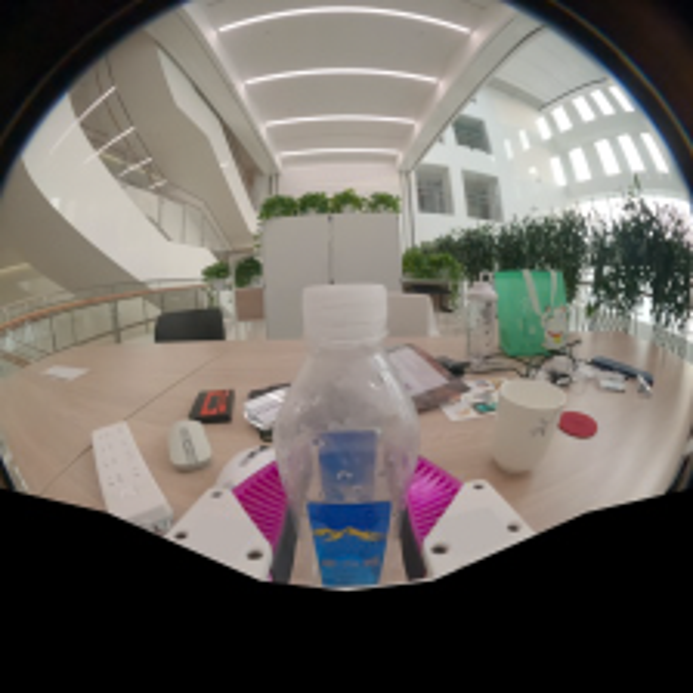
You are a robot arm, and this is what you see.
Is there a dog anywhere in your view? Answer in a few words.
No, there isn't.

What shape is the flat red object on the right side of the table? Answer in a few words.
Round, like a disc.

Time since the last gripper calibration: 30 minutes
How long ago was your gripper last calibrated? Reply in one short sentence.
My gripper was last calibrated 30 minutes ago.

Has pixel (354, 150) got more than 400 centimeters of space between it and the camera?
Yes

how far away is the white paper cup at (527, 425) from the camera in this shot
Use cm. A rough figure will do. Answer in a sentence.
Measured from the camera, the white paper cup at (527, 425) is 22 centimeters away.

Camera-to-pixel (382, 140) range? Use cm. A rough figure will do. Answer in a sentence.
Measured from the camera, pixel (382, 140) is 598 centimeters away.

Answer this for the image: pixel (576, 317) closer to the camera than pixel (484, 215)?
Yes

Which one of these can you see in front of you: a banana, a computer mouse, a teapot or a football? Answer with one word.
Mouse

